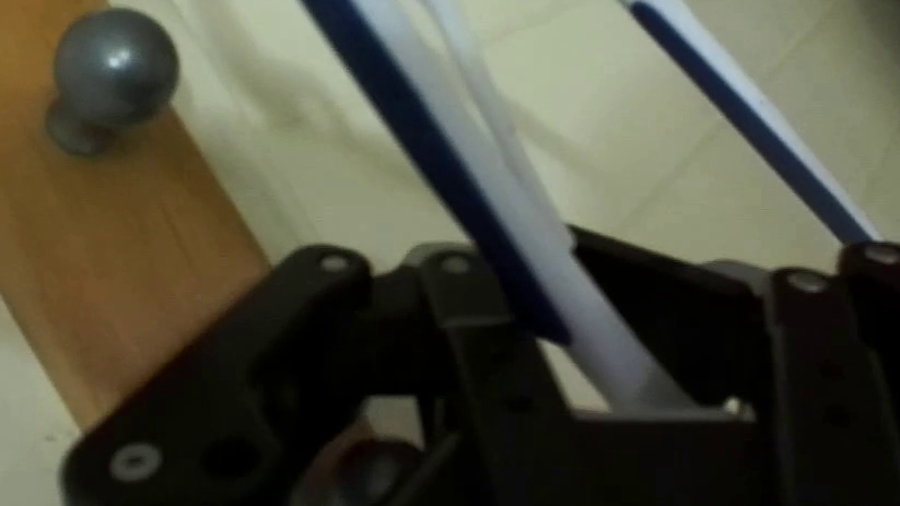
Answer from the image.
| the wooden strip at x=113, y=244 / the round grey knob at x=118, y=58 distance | 3.6cm |
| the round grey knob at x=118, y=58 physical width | 1.9cm |
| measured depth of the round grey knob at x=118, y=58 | 12.7cm |
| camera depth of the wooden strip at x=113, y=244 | 14.3cm |
